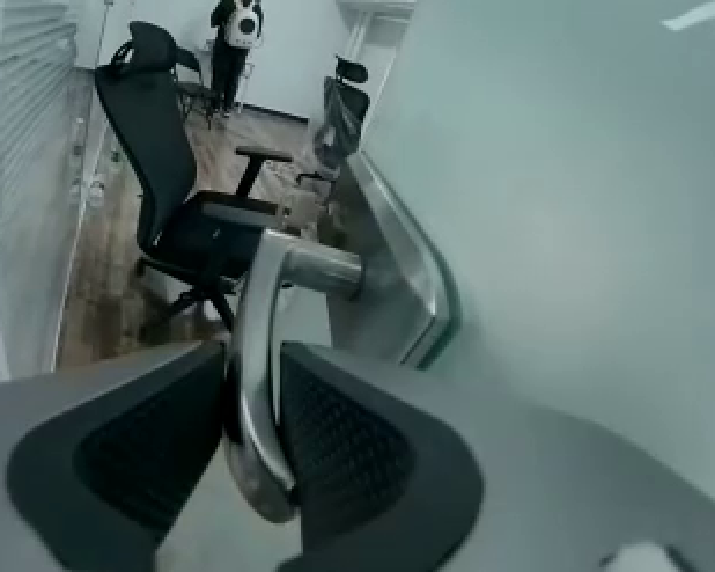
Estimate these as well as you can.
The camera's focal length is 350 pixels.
Query: Work out which of pixel 248,35 and pixel 139,135 is closer to the camera.
Result: pixel 139,135
Query: nearer the camera? pixel 8,281 or pixel 211,47
Result: pixel 8,281
Query: I need the actual distance from pixel 211,47 to pixel 190,68, not the on-screen one.
Result: 0.96 meters
Query: Depth reading at pixel 276,38?
Result: 3.22 meters
Query: Need depth of pixel 190,68 from the camera.
Result: 2.27 meters
Query: Please report the distance between the lens and pixel 227,160.
Result: 2.47 meters
